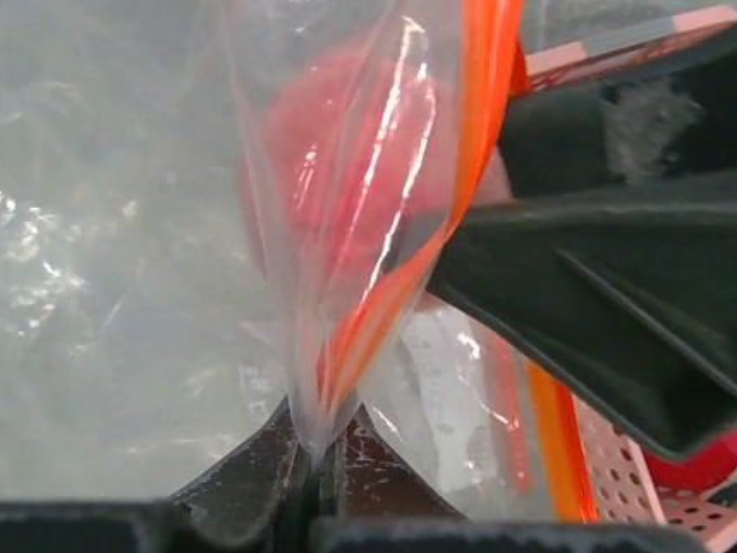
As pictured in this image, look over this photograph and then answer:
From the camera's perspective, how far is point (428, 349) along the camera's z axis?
377mm

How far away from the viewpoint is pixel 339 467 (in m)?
0.09

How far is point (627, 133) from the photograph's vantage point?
0.18 metres

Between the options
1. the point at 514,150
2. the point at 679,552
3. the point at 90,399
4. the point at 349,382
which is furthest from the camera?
the point at 90,399

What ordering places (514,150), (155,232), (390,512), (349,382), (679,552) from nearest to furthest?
(679,552) < (390,512) < (349,382) < (514,150) < (155,232)

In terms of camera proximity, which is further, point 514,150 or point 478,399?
point 478,399

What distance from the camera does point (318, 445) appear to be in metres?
0.10

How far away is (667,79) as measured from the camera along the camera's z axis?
0.18 metres

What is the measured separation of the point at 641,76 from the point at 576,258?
6.9 cm

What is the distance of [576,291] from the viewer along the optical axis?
14.5 centimetres

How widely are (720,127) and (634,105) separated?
23 mm

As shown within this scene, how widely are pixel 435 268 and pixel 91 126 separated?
262mm

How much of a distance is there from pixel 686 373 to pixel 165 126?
29.6 centimetres

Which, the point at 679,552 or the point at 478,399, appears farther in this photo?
the point at 478,399

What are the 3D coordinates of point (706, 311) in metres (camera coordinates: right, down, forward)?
(0.069, 0.007, 0.137)

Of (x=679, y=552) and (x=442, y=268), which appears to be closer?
(x=679, y=552)

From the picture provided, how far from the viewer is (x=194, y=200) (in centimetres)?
36.2

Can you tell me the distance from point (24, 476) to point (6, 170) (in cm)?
14.8

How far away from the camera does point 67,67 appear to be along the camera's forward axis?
1.131ft

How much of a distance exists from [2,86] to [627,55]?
0.35 meters

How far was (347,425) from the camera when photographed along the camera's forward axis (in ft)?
0.36

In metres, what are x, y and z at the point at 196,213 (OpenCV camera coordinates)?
(-0.092, -0.033, 0.361)

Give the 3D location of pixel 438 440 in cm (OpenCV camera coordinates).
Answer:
(3.9, 9.1, 37.0)
